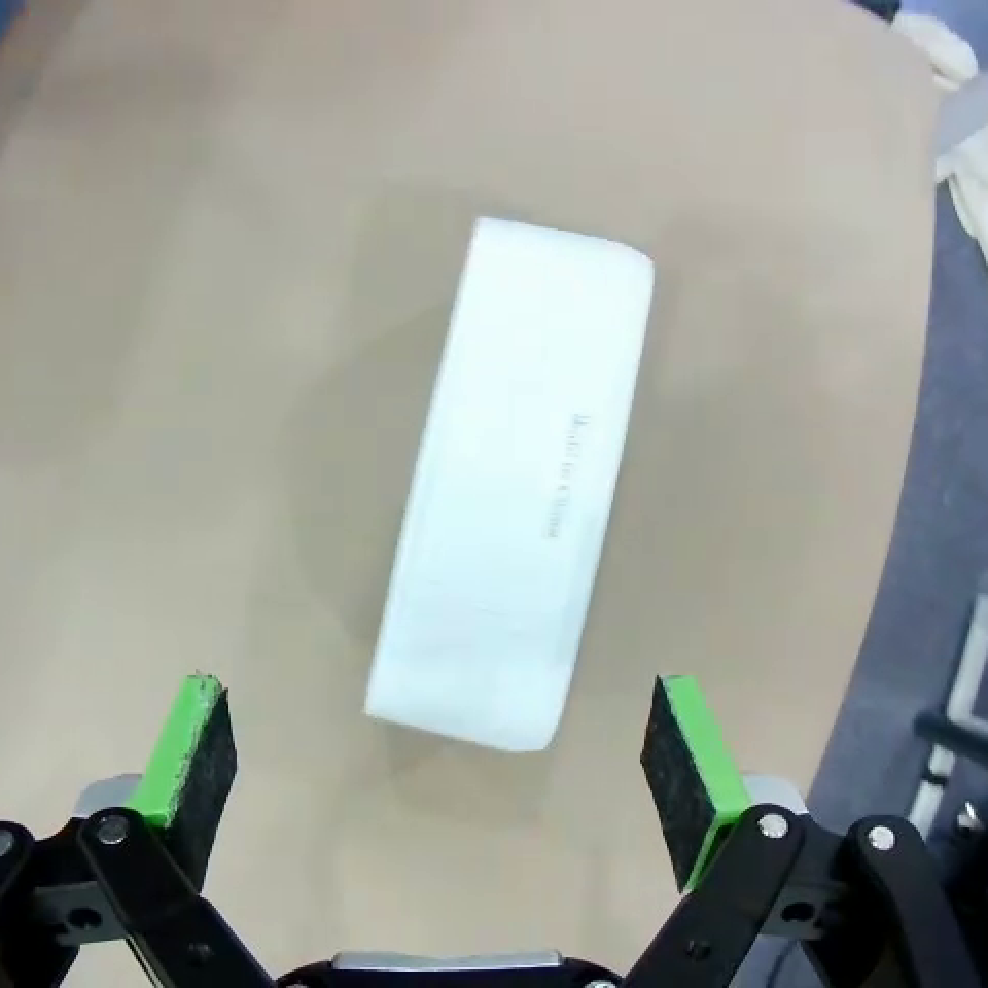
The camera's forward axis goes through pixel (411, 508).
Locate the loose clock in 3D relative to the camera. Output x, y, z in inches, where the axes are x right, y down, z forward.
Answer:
(1.0, -0.2, 6.9)
